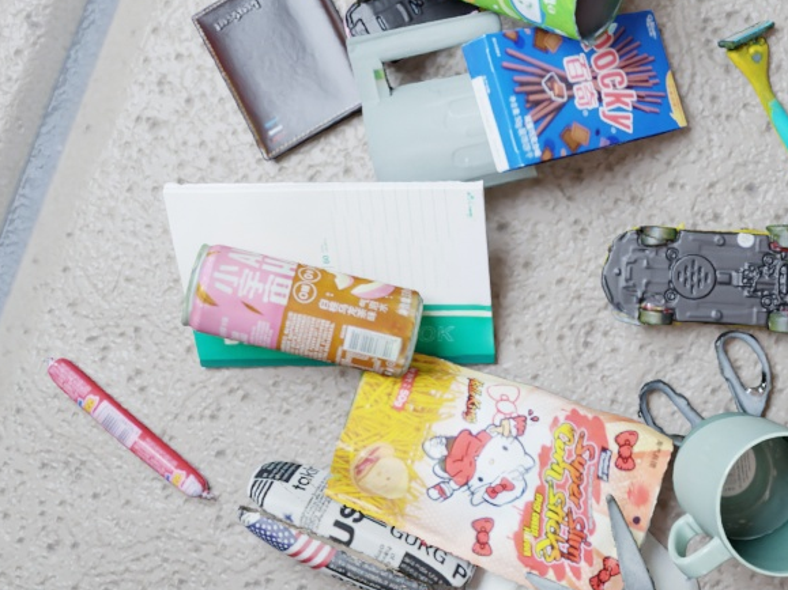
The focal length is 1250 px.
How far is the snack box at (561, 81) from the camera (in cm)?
81.0
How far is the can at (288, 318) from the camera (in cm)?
80.2
